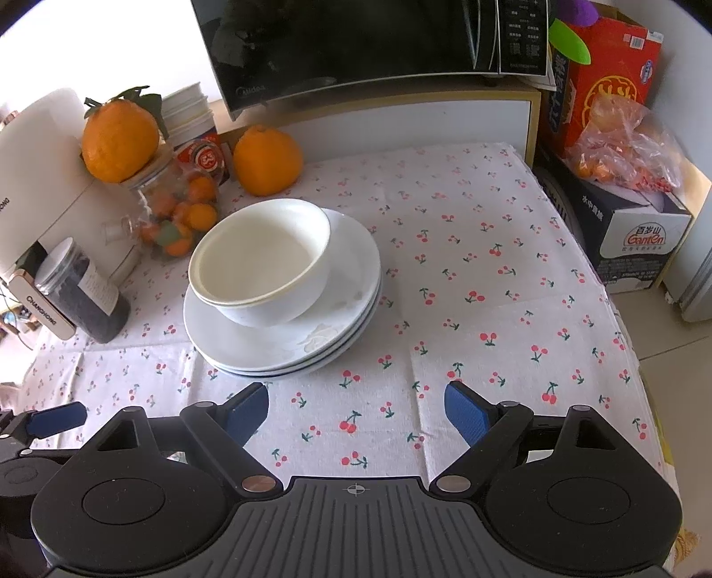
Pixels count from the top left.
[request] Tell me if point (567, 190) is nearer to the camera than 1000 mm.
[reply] Yes
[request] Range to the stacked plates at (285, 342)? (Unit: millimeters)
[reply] 246
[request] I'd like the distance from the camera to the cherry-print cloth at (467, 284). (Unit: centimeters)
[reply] 27.8
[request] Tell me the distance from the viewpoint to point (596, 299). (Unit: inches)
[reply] 9.4
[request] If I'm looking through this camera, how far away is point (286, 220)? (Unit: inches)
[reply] 10.4
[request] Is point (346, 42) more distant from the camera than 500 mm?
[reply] No
